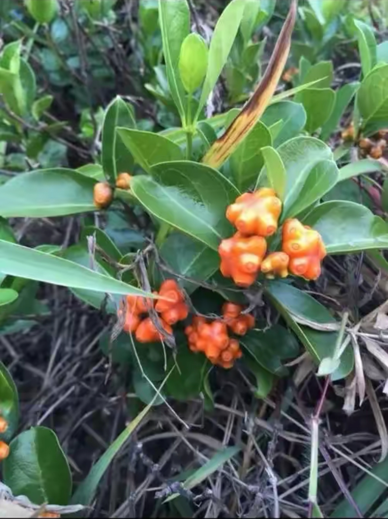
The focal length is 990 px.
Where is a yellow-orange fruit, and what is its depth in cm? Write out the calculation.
Location: (256, 213)
Opposite edges: (229, 221), (281, 205)
Span in pixels = sqrt((281 - 229)**2 + (221 - 205)**2) = 54 px
True span ~ 2.1 cm
Depth = focal length * true span / span in pixels = 990 * 2.1 / 54 = 38.5 cm
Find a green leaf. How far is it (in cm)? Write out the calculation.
Location: (105, 461)
Opposite edges: (74, 504), (163, 382)
Span in pixels = sqrt((163 - 74)**2 + (504 - 382)**2) = 151 px
True span ~ 6.3 cm
Depth = focal length * true span / span in pixels = 990 * 6.3 / 151 = 41.3 cm
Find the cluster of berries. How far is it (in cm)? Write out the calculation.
Location: (254, 242)
Opposite edges: (226, 216), (319, 263)
Span in pixels = sqrt((319 - 226)**2 + (263 - 216)**2) = 104 px
True span ~ 4.0 cm
Depth = focal length * true span / span in pixels = 990 * 4.0 / 104 = 38.1 cm
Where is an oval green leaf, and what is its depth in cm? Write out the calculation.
Location: (188, 199)
Opposite edges: (137, 175), (231, 226)
Span in pixels = sqrt((231 - 137)**2 + (226 - 175)**2) = 107 px
True span ~ 4.3 cm
Depth = focal length * true span / span in pixels = 990 * 4.3 / 107 = 39.8 cm
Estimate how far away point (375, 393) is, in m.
0.443
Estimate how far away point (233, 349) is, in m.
0.425
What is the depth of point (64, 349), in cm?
54.4
